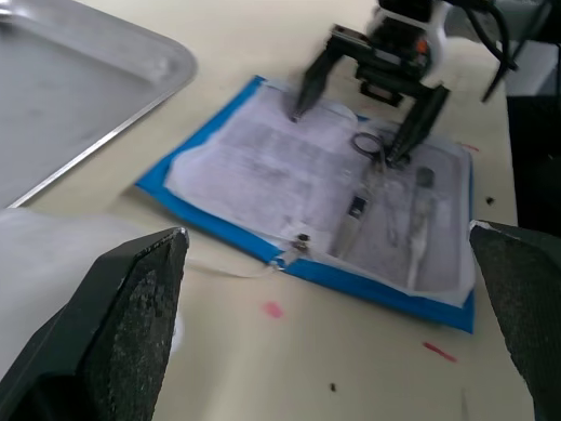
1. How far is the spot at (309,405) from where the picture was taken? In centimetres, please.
17.3 cm
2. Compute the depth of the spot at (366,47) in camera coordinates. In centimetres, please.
31.1 cm
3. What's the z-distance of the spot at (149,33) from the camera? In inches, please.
13.1 in
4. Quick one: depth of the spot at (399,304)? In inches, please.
8.1 in
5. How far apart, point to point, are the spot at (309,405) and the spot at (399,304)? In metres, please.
0.065 m
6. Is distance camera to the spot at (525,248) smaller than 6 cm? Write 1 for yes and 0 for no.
0
